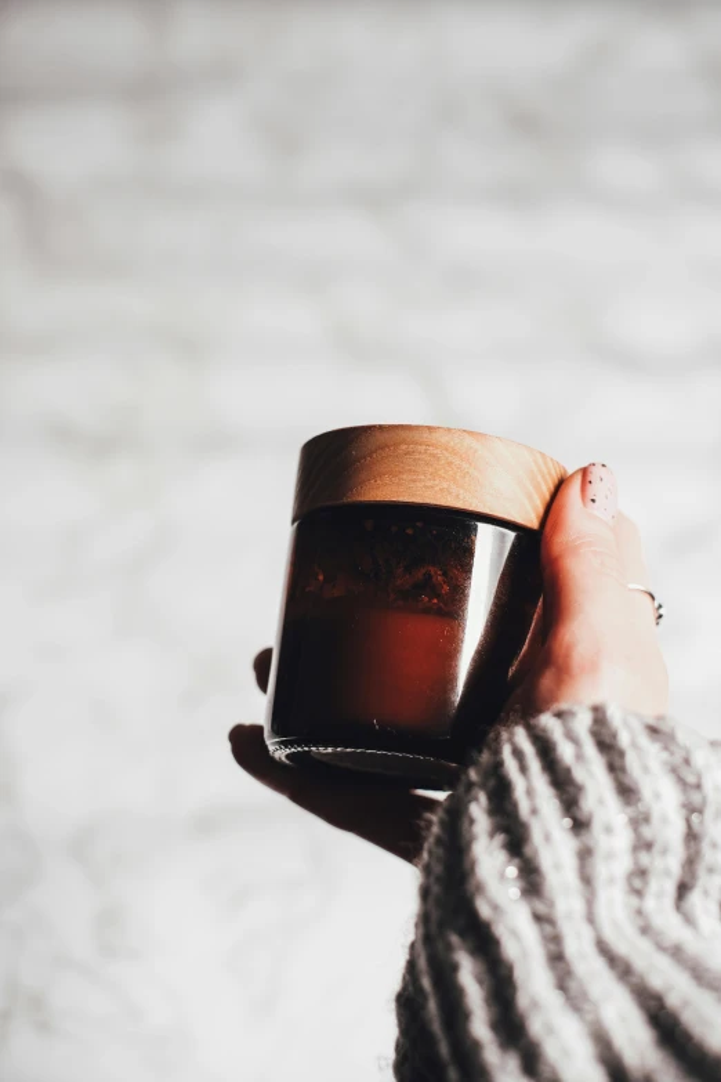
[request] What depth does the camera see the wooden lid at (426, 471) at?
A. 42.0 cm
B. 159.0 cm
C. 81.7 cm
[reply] A
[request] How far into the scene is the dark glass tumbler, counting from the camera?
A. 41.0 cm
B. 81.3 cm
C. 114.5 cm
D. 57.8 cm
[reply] A
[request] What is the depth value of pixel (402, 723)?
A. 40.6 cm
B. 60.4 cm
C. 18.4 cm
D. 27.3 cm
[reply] A
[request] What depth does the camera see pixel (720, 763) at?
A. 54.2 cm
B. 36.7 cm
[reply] B
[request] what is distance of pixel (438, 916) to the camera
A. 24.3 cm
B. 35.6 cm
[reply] B
